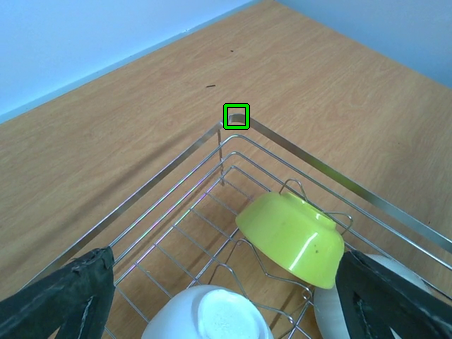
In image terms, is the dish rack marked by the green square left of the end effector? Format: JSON {"value": false}
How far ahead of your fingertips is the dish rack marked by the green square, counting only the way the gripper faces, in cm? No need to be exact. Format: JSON {"value_cm": 24}
